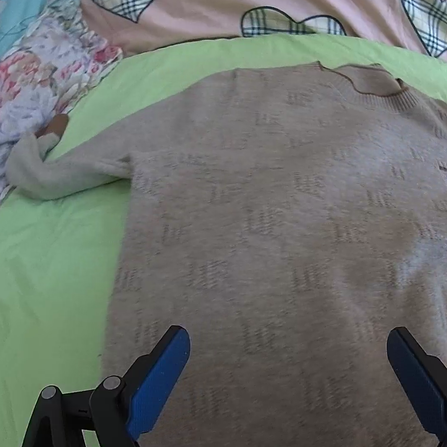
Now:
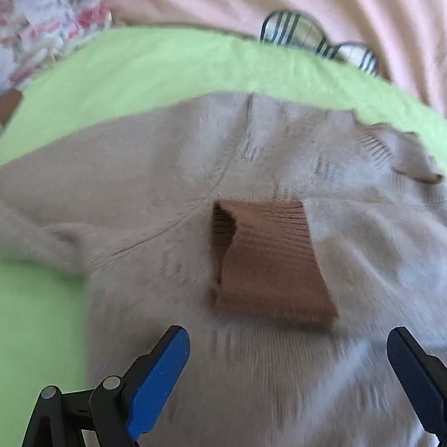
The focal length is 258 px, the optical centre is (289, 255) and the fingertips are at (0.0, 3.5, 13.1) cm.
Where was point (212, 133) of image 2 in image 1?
[211, 98]
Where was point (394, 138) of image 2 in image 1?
[355, 70]
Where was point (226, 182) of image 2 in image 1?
[224, 121]
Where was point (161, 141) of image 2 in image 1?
[177, 111]
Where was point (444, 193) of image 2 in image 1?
[414, 101]
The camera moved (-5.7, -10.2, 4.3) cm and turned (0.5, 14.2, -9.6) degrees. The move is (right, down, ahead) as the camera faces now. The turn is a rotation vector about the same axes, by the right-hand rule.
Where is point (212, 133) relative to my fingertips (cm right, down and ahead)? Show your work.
Match in image 1: (211, 98)
Lens distortion: too large to triangulate
Estimated depth ≈ 18.7 cm
Right of the camera ≈ -6.2 cm
Down from the camera ≈ -10.0 cm
Offset = (right, down, depth) - fingertips = (-6.2, -10.0, 18.7) - (0.0, 3.5, 13.1) = (-6.2, -13.5, 5.6) cm
If I closed now, would that point be between the fingertips? no
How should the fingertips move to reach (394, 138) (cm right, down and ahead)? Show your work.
Match in image 1: (355, 70)
Lens distortion: too large to triangulate
Estimated depth ≈ 26.8 cm
Right of the camera ≈ 12.6 cm
Down from the camera ≈ -14.1 cm
Offset = (right, down, depth) - fingertips = (12.6, -14.1, 26.8) - (0.0, 3.5, 13.1) = (12.6, -17.6, 13.7) cm
If I closed now, would that point be between the fingertips? no
